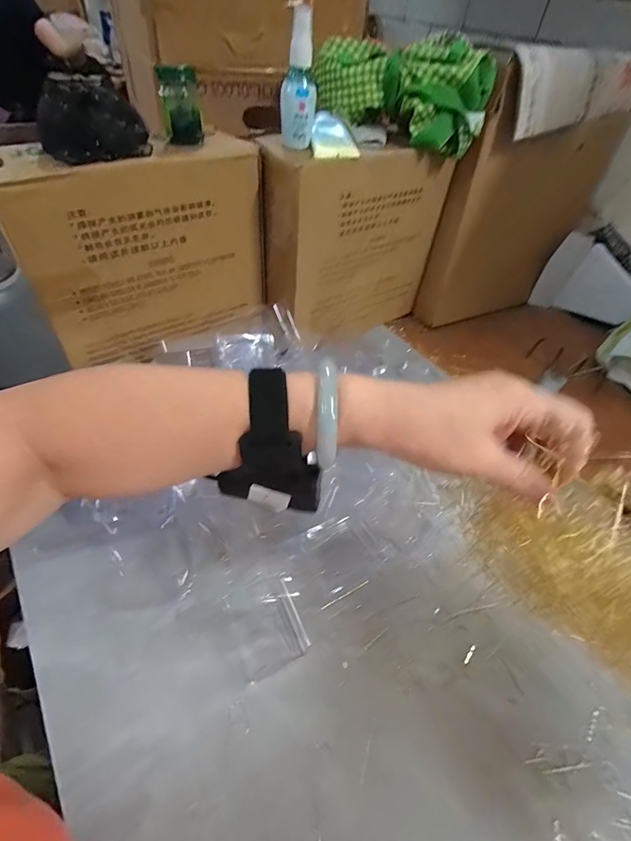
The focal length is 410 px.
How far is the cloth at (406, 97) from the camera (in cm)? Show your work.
Opposite edges: (314, 79), (496, 79)
Actual span ≈ 23.2 cm
Span in the image = 496 − 314 = 182 px
Distance = focal length × actual span ÷ span in the image = 410 × 23.2 ÷ 182 = 52.3 cm
